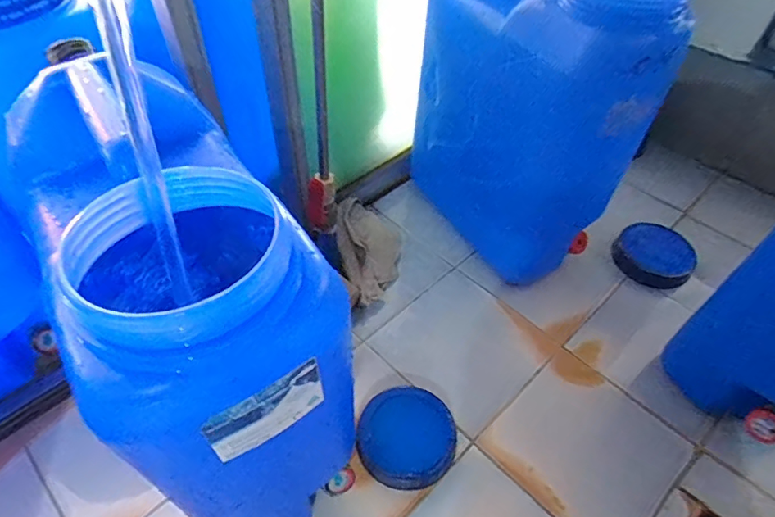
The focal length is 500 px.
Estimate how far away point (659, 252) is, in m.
0.796
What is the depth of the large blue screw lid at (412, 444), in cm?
61.3
